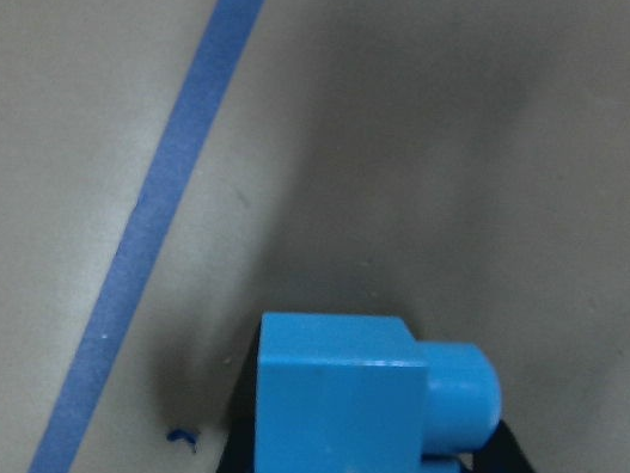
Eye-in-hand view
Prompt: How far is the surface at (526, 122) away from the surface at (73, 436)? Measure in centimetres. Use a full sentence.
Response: From the surface at (526, 122) to the surface at (73, 436) it is 15.0 cm.

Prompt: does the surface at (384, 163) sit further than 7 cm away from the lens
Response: Yep

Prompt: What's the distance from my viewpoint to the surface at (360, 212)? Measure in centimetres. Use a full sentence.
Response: Judging by eye, the surface at (360, 212) is 14.9 cm from the camera.

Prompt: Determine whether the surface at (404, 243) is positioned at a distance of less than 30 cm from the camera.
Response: Yep

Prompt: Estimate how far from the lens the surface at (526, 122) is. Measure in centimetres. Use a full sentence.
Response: In camera coordinates, the surface at (526, 122) has a depth of 14.8 cm.

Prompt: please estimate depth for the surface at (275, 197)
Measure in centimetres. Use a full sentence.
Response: From the viewpoint of this photo, the surface at (275, 197) is 14.6 cm away.

